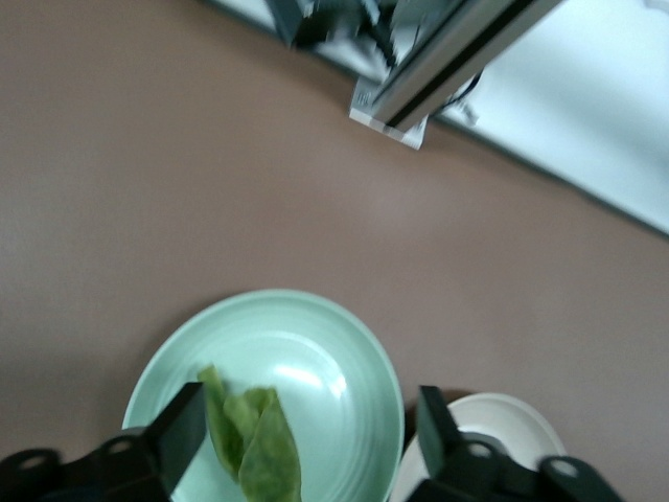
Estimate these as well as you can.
1. For the gripper to line up with the lettuce near (256, 445), what vertical move in the gripper's own frame is needed?
[A] 5.1 centimetres down
[B] 5.1 centimetres up
[A] 5.1 centimetres down
2. The mint plate near (304, 346): nearer than 7 centimetres to the end effector's fingertips?
[A] Yes
[B] No
[B] No
3. How much lateral travel brings the tool tip in line with the lettuce near (256, 445)?
[A] 3.6 centimetres to the left
[B] 3.6 centimetres to the right
[A] 3.6 centimetres to the left
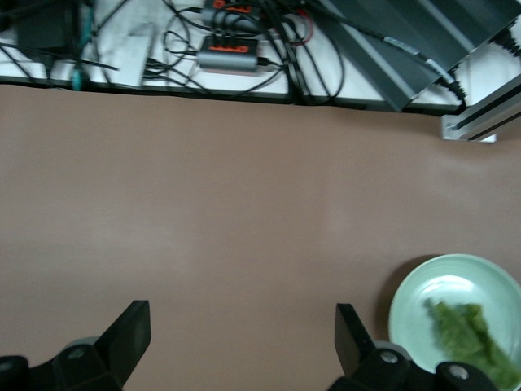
4. For the gripper to line up with the power strip, what vertical move in the gripper's own frame is needed?
[A] 25.1 centimetres down
[B] 25.1 centimetres up
[B] 25.1 centimetres up
5. The lettuce: nearer than 18 centimetres to the end effector's fingertips?
[A] No
[B] Yes
[A] No
6. How much lateral travel brings the tool tip in line with the plate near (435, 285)?
[A] 25.1 centimetres to the left
[B] 25.1 centimetres to the right
[B] 25.1 centimetres to the right
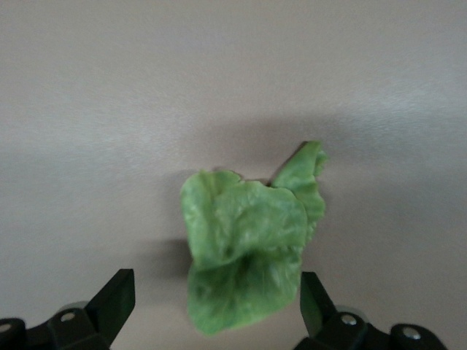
7. For the gripper to line up with the lettuce near (244, 240), what vertical move in the gripper's own frame is needed?
[A] 2.6 centimetres down
[B] 2.6 centimetres up
[B] 2.6 centimetres up
8. How much lateral travel brings the tool tip in line with the lettuce near (244, 240)?
1.5 centimetres to the right
